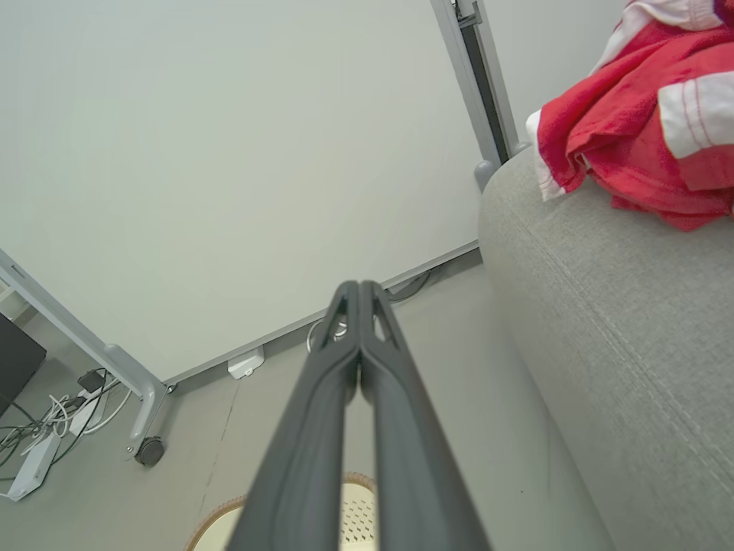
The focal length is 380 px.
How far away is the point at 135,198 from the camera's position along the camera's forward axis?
0.712 meters

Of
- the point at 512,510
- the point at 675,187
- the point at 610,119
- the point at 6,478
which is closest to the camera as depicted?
the point at 675,187

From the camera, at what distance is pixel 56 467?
1.035 m

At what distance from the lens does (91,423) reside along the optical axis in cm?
112.8

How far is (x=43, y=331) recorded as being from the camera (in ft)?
7.283

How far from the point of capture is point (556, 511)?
46.3cm

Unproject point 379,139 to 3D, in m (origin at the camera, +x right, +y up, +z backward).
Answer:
(0.022, 0.252, -0.695)

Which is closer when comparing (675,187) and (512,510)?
(675,187)

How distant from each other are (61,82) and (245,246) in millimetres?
413

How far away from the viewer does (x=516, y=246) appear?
37.5 centimetres

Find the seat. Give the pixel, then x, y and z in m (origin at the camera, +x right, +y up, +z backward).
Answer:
(677, 344), at (0.172, -0.039, -0.205)

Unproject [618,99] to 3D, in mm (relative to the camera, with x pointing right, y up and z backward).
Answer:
(171, 120, -251)

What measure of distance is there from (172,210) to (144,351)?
0.405m

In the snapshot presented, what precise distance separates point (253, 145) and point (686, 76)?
637 mm

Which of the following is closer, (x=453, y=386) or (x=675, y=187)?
(x=675, y=187)

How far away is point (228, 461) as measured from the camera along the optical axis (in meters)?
0.764

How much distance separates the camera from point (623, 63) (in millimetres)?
265

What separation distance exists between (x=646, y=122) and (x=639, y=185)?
0.134ft
